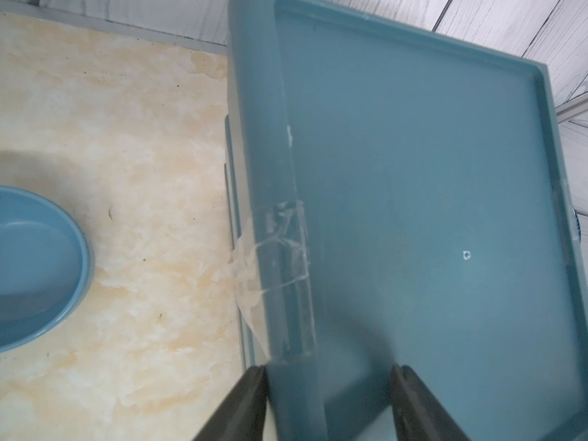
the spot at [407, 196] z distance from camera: 11 centimetres.
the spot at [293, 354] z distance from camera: 7 centimetres.
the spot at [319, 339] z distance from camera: 9 centimetres.
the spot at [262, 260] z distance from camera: 8 centimetres.
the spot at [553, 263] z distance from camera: 13 centimetres.
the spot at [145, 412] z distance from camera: 25 centimetres.
